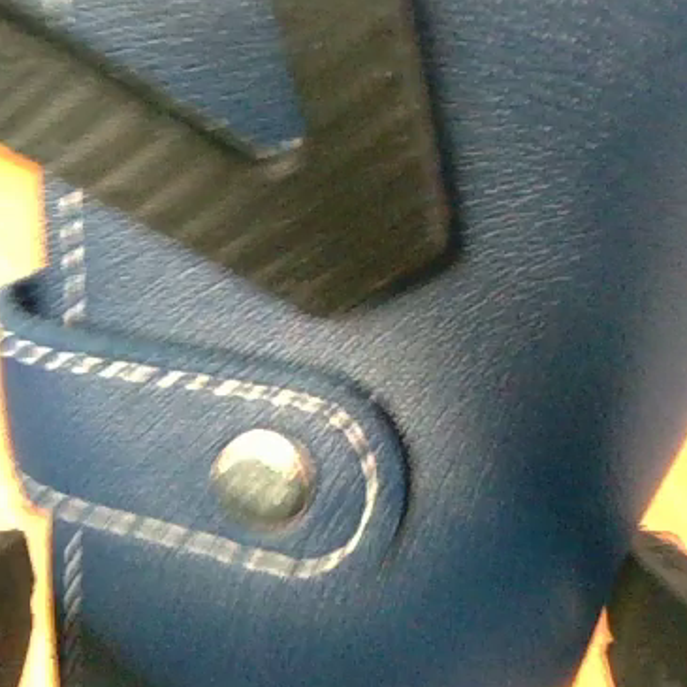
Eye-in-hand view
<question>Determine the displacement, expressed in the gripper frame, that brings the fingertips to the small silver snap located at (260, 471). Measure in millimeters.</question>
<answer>Left by 5 millimetres, up by 27 millimetres, back by 14 millimetres</answer>
